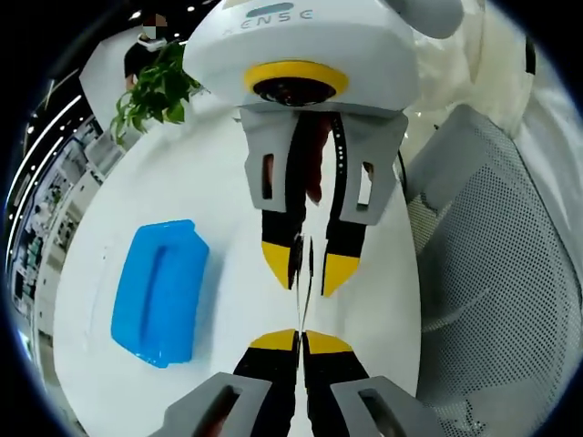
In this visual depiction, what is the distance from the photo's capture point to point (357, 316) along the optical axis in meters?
0.173

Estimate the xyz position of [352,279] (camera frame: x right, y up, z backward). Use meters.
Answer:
(0.052, -0.044, -0.193)

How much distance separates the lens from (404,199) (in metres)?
0.262

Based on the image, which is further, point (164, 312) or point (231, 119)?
point (231, 119)

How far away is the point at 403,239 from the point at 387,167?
152 mm

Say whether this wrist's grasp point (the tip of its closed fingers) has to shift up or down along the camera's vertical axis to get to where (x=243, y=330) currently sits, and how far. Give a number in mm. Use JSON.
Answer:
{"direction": "down", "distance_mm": 38}

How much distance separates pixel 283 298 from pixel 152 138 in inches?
35.07

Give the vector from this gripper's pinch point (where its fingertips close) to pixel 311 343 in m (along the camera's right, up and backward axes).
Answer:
(0.000, 0.004, 0.028)

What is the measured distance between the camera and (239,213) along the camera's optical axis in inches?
10.14

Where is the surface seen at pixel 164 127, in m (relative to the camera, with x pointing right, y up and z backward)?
(-0.457, 0.359, -0.432)

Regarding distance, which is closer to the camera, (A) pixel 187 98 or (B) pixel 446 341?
(B) pixel 446 341

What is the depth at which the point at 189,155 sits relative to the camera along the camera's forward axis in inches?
15.07

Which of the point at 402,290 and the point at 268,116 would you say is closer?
the point at 268,116

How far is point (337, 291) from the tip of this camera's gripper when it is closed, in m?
0.079

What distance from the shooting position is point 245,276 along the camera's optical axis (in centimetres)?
20.8

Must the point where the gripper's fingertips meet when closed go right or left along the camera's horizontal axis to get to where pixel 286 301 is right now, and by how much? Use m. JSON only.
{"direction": "left", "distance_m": 0.021}

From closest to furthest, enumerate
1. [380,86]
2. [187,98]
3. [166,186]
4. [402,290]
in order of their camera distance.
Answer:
[380,86]
[402,290]
[166,186]
[187,98]

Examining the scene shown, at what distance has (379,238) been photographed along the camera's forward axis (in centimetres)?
21.4

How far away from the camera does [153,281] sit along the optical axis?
0.697ft

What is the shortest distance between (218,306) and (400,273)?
0.205 m

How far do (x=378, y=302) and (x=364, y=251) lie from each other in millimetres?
59

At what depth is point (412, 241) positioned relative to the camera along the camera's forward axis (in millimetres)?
205

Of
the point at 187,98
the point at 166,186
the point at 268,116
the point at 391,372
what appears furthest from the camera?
the point at 187,98

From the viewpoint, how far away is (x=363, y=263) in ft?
0.658

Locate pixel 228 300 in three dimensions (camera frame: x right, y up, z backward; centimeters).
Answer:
(-8.4, -7.1, -19.5)

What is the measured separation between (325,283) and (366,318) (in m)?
0.079

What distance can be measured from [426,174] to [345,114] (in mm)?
221
